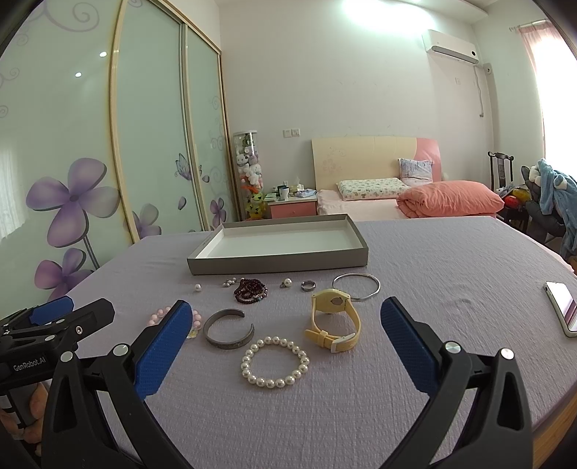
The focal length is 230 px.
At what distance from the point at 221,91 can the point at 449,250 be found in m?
2.544

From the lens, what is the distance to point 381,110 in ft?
6.707

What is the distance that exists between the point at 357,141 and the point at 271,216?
1202 millimetres

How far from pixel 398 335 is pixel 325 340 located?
0.148 meters

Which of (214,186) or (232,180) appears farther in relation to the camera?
(232,180)

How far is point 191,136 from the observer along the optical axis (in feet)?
4.815

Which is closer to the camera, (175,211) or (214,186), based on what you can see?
(175,211)

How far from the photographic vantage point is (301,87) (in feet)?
6.709

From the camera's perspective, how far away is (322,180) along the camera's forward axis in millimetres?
2304

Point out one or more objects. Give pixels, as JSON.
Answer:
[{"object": "phone", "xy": [563, 313]}, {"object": "pearl bracelet", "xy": [275, 362]}]

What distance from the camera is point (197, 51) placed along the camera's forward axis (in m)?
1.420

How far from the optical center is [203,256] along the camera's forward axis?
46.4 cm

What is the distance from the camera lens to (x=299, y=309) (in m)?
0.292

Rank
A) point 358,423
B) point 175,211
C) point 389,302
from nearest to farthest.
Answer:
point 389,302 < point 358,423 < point 175,211

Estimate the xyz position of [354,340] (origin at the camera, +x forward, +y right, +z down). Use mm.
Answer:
(211, 69, 110)

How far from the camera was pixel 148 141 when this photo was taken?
1039mm

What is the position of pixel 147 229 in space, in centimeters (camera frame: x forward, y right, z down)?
(104.7, -75.7, -2.7)

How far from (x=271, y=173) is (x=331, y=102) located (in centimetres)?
102.8
